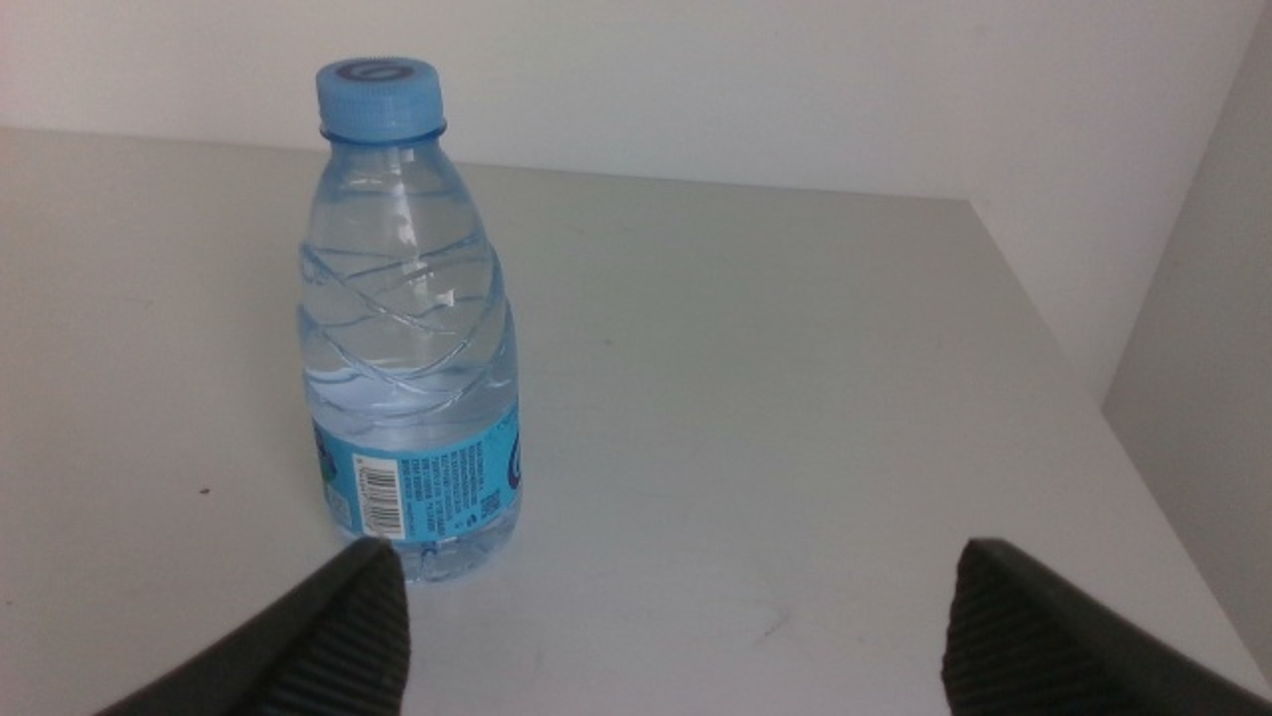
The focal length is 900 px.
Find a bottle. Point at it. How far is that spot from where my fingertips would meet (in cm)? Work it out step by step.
Where the fingertips would meet: pixel (678, 605), depth ≈ 11.9 cm
Bottle: pixel (404, 317), depth ≈ 25.0 cm
Forward = object depth − fingertip depth = 25.0 − 11.9 = 13.1 cm
Right of the fingertips ≈ -6.8 cm
Down from the fingertips ≈ -4.5 cm
Total distance = √(forward² + right² + down²) = √(13.1² + (-6.8)² + (-4.5)²) = 15.4 cm
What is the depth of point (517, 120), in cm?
60.3
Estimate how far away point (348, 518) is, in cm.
29.1
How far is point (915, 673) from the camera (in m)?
0.277
